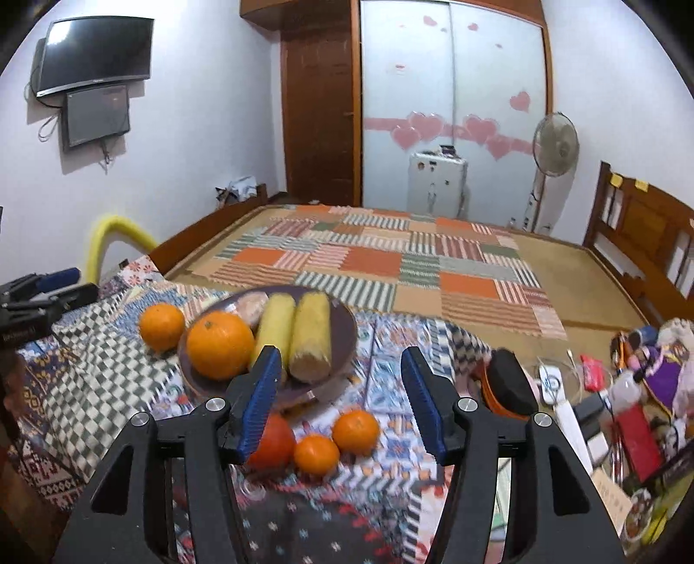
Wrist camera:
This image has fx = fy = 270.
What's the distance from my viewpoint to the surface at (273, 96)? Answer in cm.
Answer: 226.4 cm.
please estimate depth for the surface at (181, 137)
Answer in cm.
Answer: 133.8 cm.
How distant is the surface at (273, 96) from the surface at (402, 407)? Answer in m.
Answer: 3.064 m.
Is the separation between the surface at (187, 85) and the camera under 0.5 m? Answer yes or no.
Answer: No.
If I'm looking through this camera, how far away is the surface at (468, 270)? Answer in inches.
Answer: 31.5 in.
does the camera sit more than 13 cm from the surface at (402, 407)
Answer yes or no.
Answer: Yes.
